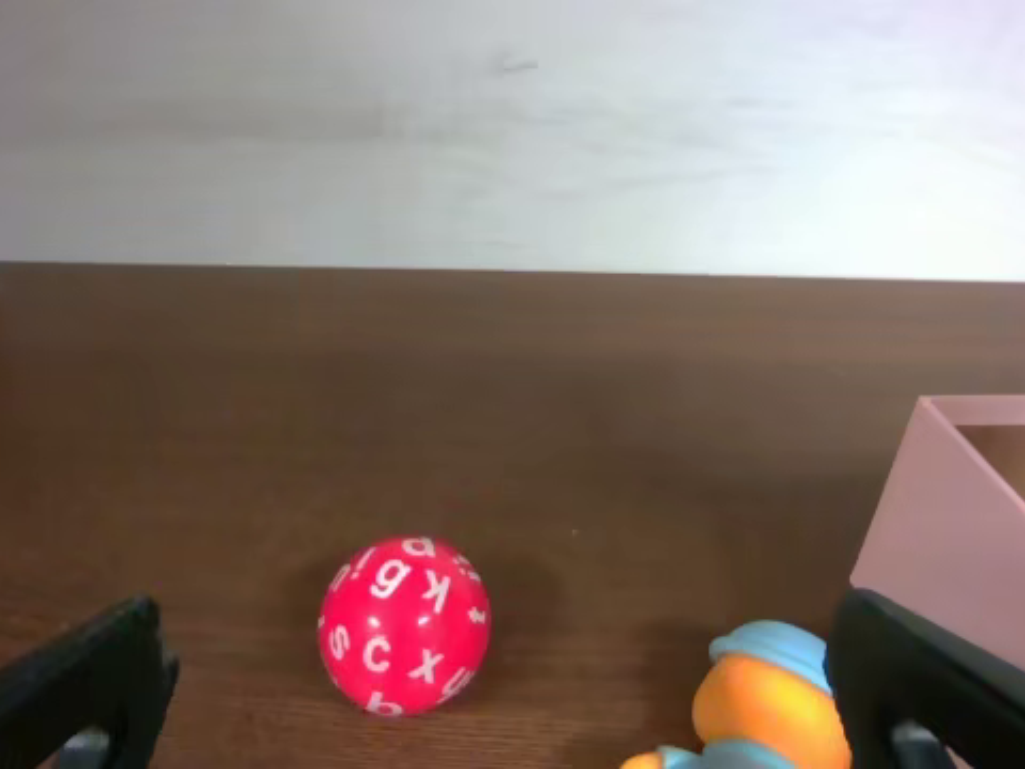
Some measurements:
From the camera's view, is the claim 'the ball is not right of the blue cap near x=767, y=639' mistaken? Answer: no
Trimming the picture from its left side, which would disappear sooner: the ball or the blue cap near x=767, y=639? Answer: the ball
